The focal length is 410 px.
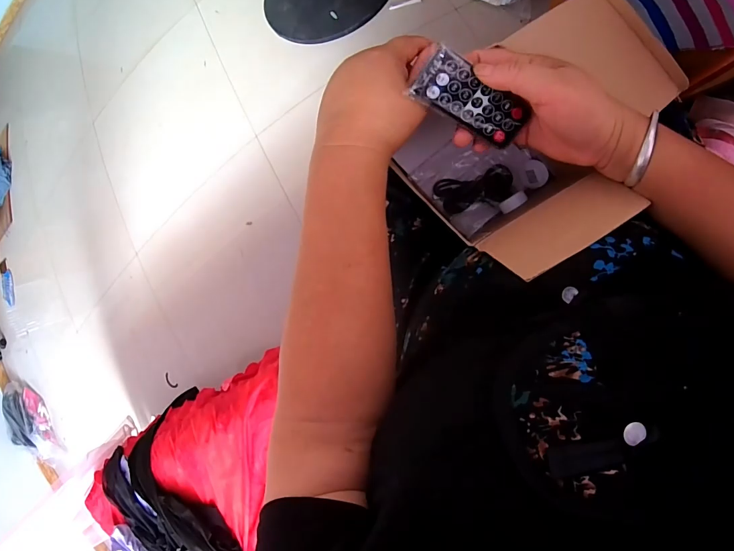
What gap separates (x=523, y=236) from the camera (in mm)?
283

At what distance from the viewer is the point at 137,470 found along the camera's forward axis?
0.84 m

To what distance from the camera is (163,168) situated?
1207mm

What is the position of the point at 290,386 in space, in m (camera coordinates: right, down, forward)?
(-0.050, 0.069, 0.253)

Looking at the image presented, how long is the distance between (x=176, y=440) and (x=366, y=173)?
0.79 m

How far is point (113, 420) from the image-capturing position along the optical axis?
1.51 meters

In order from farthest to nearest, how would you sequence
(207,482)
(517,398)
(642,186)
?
(207,482) → (642,186) → (517,398)

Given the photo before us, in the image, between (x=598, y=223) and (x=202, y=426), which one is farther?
(x=202, y=426)

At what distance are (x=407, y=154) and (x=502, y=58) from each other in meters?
0.18

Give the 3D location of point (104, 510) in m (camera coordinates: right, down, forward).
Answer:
(-0.859, 0.667, 0.938)

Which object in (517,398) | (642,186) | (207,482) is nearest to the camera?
(517,398)

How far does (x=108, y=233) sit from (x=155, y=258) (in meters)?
0.31

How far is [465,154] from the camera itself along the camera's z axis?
1.370 ft

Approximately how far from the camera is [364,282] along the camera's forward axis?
260 millimetres

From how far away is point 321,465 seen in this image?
23.1cm

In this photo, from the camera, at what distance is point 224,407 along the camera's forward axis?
71.7 cm

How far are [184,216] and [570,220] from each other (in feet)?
3.89

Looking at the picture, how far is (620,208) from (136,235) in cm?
143.4

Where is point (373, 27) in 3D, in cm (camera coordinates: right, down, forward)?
(-1.1, -62.3, 90.7)

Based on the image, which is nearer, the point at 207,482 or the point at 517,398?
the point at 517,398

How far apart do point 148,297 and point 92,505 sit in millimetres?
733

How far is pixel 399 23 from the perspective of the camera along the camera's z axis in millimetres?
881

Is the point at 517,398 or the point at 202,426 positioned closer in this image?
the point at 517,398
